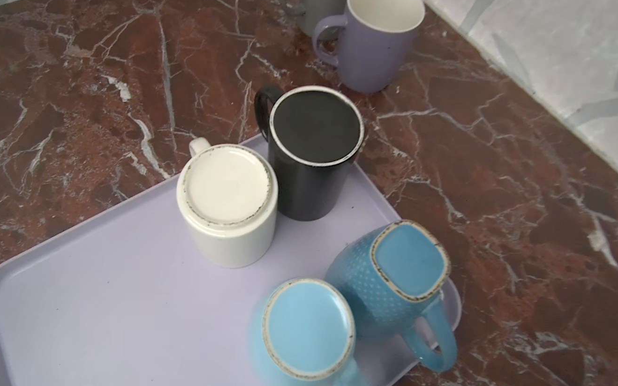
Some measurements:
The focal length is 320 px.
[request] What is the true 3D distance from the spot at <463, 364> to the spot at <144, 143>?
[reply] Around 15.5 in.
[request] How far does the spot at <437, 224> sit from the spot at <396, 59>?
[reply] Around 7.4 in.
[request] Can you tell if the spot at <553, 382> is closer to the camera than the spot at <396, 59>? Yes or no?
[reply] Yes.
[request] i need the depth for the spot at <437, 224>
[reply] Around 14.3 in.
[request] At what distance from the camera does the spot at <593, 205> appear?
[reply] Around 16.0 in.
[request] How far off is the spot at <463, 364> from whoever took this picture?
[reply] Around 11.7 in.
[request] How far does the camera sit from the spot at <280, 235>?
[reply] Around 12.8 in.
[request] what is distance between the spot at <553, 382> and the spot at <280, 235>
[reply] Around 11.2 in.
